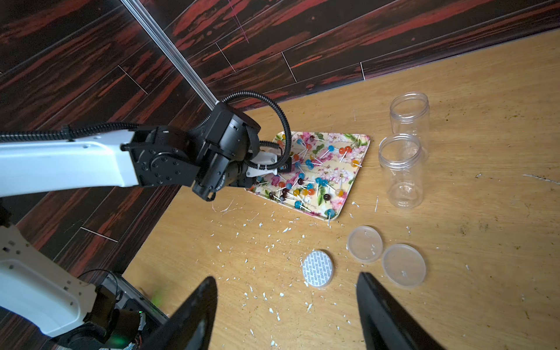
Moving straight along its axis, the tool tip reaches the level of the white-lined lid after seven inches.
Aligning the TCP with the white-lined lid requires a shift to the right.
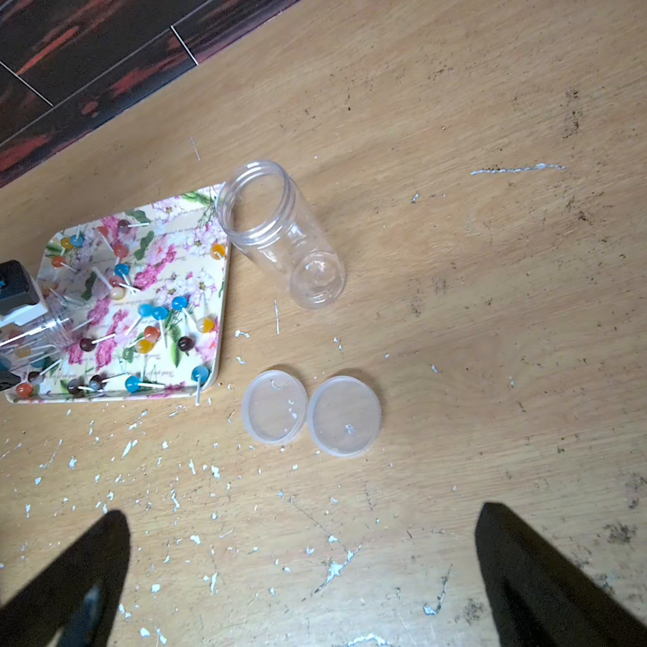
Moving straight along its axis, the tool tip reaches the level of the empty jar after six inches.
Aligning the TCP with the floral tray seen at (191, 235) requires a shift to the left.
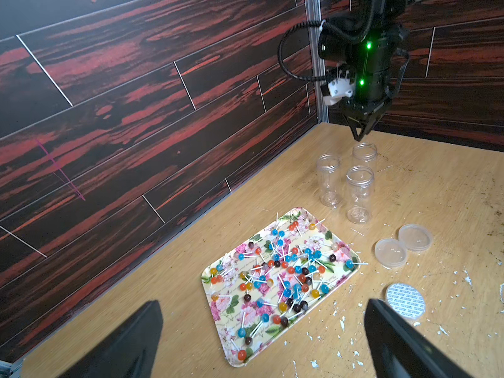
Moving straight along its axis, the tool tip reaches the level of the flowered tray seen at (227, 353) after six inches.
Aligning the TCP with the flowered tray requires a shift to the left.
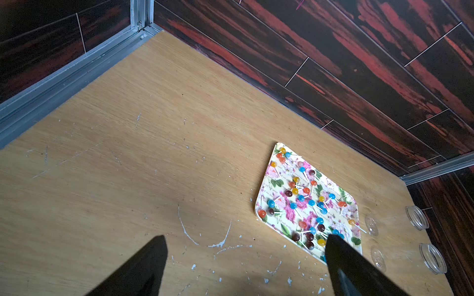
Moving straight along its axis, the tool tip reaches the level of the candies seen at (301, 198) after nine inches.
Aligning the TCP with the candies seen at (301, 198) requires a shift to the right.
